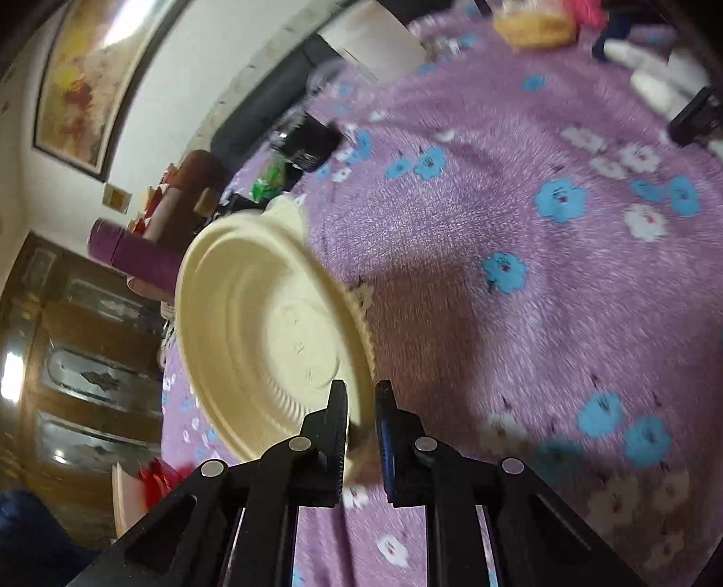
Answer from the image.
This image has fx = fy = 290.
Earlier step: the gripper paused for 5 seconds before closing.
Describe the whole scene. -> A black two-fingered gripper holds the rim of a cream-coloured bowl tilted on its side above a purple surface covered in fabric with blue and white flowers. Assorted items, including a purple cylinder and a white cup-like object, sit around the far edges. A framed picture hangs on a pale wall, and a brown wooden door stands at the left.
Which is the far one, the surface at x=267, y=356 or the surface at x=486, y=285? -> surface at x=267, y=356
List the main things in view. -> Gripper, bowl, floral fabric, purple cylinder, white cup-like object, framed picture, door
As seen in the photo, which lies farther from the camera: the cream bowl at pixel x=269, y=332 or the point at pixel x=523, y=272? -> cream bowl
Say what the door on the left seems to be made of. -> It seems to be made of brown wood with glass-like panels.
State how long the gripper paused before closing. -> The gripper paused for 5 seconds.
